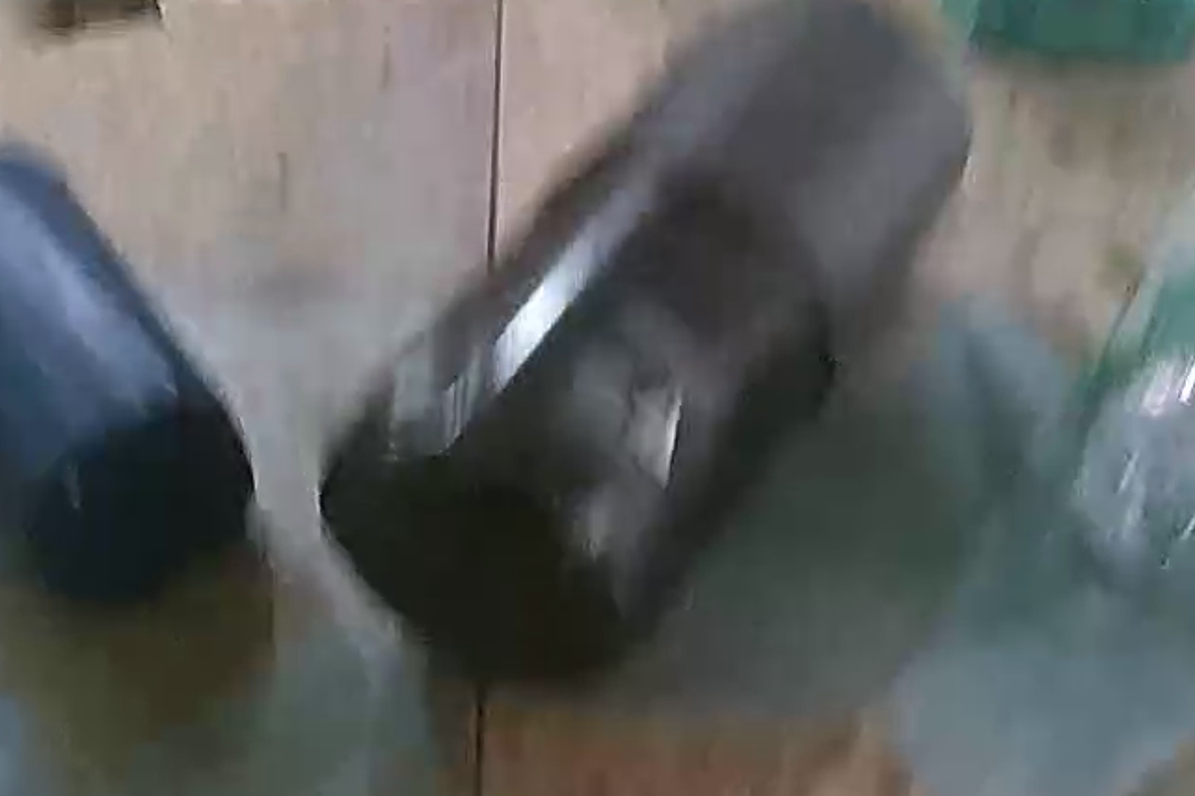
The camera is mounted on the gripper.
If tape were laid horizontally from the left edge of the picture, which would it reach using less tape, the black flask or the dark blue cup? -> The dark blue cup.
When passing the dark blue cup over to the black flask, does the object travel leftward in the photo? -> No.
